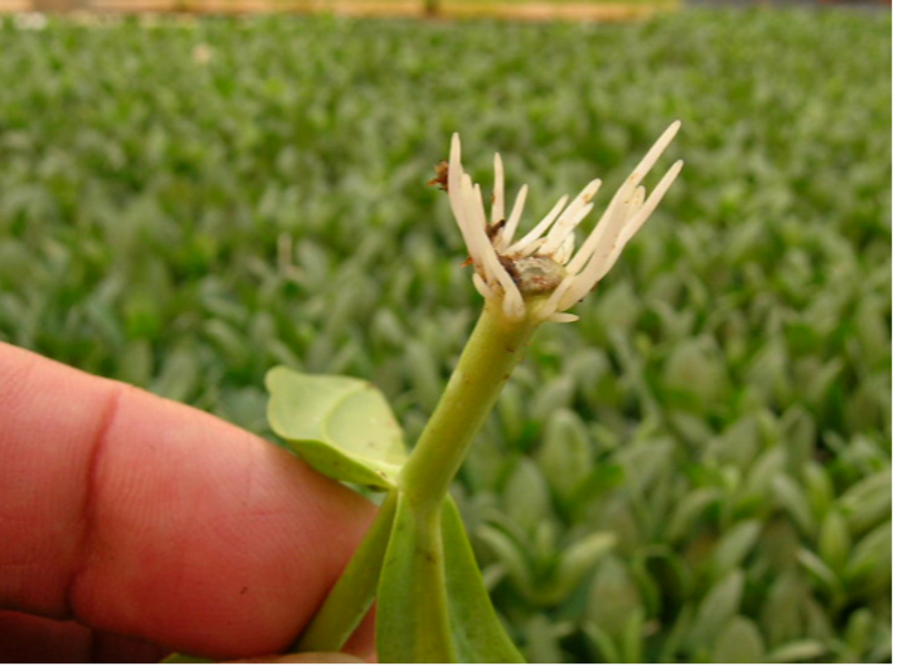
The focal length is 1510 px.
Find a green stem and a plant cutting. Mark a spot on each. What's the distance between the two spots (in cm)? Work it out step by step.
Green stem: pixel (463, 407), depth: about 10.7 cm
Plant cutting: pixel (423, 477), depth: about 11.4 cm
Gap in the image plane: about 0.6 cm
Depth gap = 11.4 - 10.7 = 0.7 cm
Distance = sqrt(gap in the image plane^2 + depth gap^2) = sqrt(0.6^2 + 0.7^2) = 0.9 cm
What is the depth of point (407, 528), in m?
0.116
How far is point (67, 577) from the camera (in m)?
0.139
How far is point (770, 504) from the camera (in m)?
0.181
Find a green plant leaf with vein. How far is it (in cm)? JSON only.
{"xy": [336, 426], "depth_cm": 13.6}
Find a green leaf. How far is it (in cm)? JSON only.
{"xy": [472, 603], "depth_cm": 12.2}
